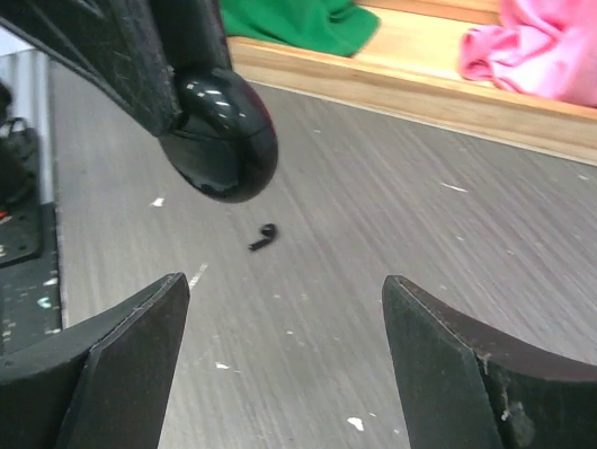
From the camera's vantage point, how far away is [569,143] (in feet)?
1.402

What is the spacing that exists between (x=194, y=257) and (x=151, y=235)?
5.3 cm

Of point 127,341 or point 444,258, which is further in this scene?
point 444,258

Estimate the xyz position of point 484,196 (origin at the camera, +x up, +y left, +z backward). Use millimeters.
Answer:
(26, -175, -419)

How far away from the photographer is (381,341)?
0.337 meters

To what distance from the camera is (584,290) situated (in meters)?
0.352

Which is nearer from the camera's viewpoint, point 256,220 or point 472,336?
point 472,336

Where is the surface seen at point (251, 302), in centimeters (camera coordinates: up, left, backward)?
(-6.5, 3.9, -36.4)

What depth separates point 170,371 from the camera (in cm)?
13.2

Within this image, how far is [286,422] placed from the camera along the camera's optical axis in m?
0.304

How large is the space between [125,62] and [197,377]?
257 mm

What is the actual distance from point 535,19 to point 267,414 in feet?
1.740

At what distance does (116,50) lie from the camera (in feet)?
0.423

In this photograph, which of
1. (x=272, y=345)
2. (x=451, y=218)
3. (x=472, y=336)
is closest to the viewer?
(x=472, y=336)

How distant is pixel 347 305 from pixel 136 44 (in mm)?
274

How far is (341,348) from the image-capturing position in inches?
13.21

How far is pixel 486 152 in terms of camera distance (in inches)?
17.91

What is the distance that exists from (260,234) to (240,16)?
0.316 m

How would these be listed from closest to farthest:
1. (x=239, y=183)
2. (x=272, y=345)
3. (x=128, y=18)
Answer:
(x=128, y=18) < (x=239, y=183) < (x=272, y=345)

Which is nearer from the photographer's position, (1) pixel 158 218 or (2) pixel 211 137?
(2) pixel 211 137

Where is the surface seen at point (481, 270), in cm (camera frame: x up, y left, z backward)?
(-3.8, -15.3, -37.0)

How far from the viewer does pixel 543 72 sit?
0.471 meters

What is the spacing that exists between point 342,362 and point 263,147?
0.768ft
